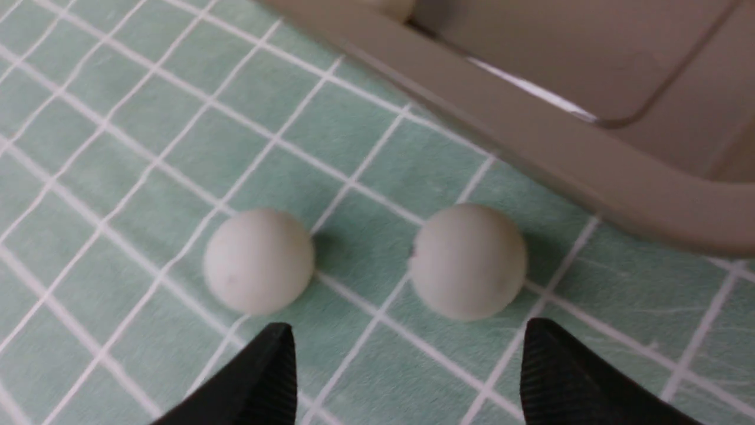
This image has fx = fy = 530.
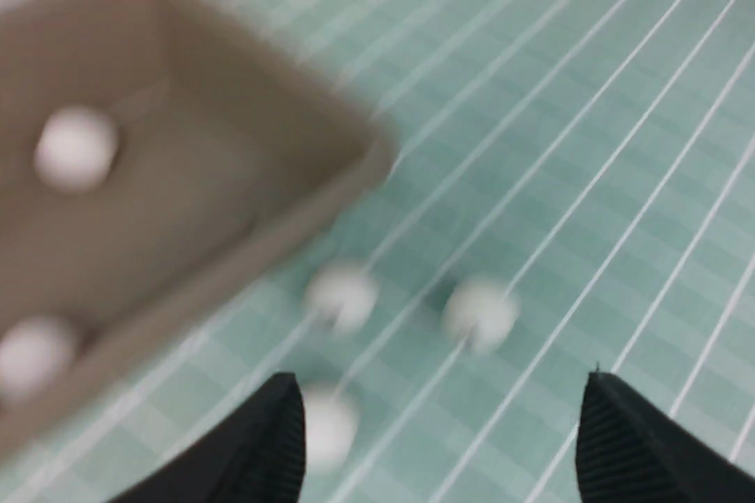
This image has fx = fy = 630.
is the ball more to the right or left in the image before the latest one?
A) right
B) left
B
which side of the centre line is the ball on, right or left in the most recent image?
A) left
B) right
A
